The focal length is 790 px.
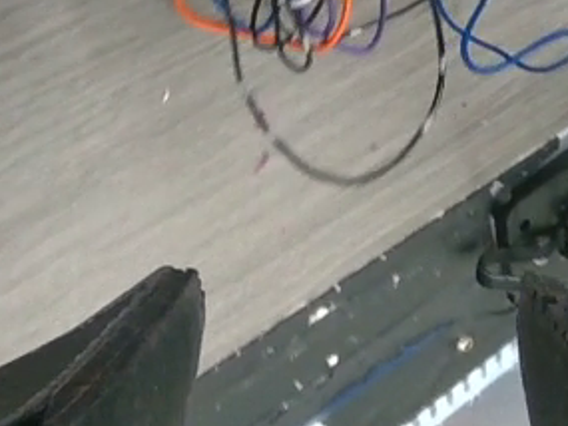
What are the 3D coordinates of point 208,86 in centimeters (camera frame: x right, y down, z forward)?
(-2.2, -3.8, 23.5)

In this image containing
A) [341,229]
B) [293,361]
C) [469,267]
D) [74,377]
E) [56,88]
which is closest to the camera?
[74,377]

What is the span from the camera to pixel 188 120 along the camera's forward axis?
238mm

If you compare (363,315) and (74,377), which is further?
(363,315)

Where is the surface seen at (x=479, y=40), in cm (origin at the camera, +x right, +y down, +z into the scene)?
(7.3, -6.4, 28.4)

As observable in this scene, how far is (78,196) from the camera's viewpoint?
231mm

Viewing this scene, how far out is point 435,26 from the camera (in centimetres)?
26.9

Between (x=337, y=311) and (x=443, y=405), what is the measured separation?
10.8 cm

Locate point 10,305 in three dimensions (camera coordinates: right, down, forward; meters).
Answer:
(-0.078, 0.027, 0.237)

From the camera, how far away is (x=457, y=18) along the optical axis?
0.895 feet

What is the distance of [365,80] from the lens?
0.871ft

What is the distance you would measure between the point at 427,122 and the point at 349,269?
65mm

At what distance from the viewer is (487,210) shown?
33.5cm

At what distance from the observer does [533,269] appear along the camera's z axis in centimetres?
35.3

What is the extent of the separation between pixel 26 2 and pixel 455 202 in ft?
0.615

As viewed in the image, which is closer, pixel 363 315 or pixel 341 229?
pixel 341 229

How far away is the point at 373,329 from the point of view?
1.088ft

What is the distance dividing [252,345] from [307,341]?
1.05 inches

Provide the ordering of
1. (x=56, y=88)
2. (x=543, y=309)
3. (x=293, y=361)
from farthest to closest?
(x=293, y=361)
(x=56, y=88)
(x=543, y=309)

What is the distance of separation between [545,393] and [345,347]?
0.206 meters

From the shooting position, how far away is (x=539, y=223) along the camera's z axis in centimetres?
34.7

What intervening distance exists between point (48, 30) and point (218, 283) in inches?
4.19

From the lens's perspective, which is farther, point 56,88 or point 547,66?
point 547,66
